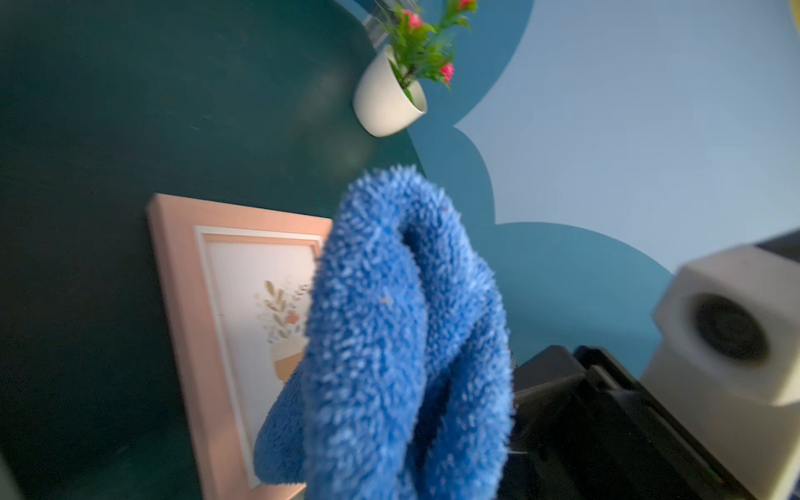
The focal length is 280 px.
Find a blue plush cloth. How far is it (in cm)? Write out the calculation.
Location: (423, 426)
Edges: (309, 316), (511, 387)
Size in pixels = sqrt((511 - 309)^2 + (387 - 316)^2) = 214 px
Real size: about 4.9 cm
Depth = focal length * real size / size in pixels = 280 * 4.9 / 214 = 6.4 cm
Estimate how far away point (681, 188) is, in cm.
39.7
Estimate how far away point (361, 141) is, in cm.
39.1
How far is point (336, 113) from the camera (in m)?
0.36
